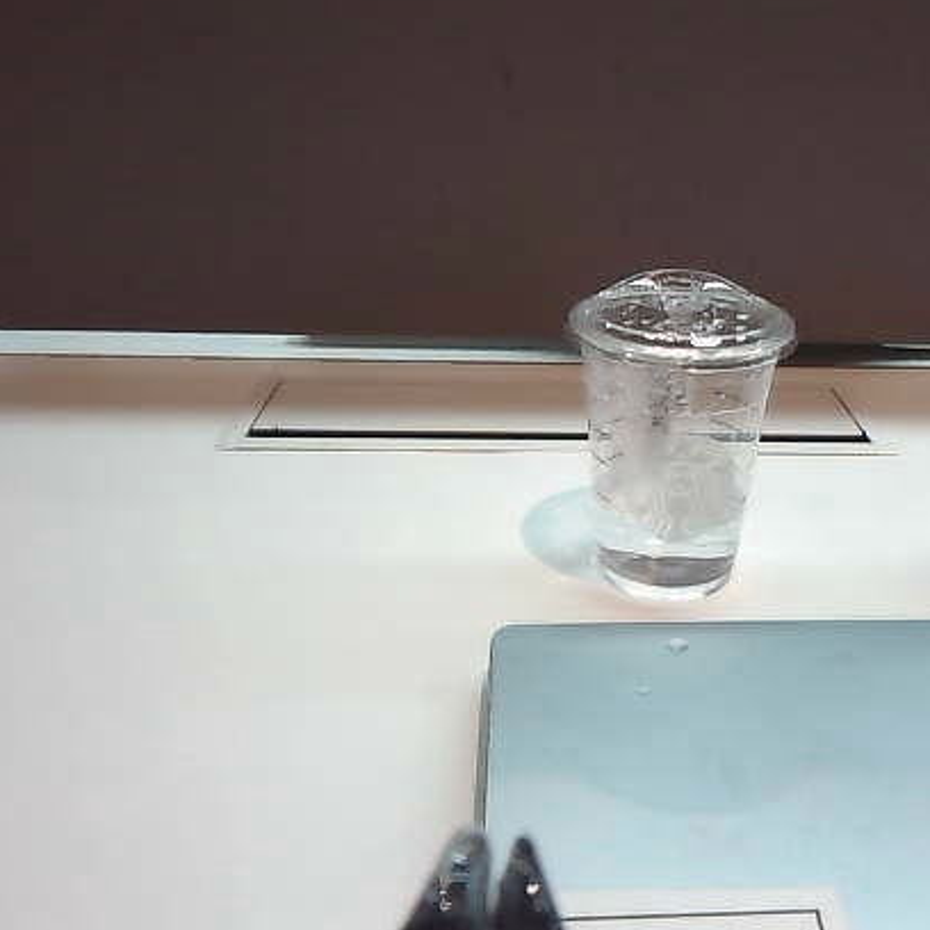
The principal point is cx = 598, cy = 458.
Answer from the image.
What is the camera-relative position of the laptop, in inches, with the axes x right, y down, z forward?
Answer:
(3.9, 4.3, 12.6)
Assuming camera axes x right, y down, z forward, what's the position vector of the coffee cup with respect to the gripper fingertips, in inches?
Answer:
(1.7, -1.4, 13.0)
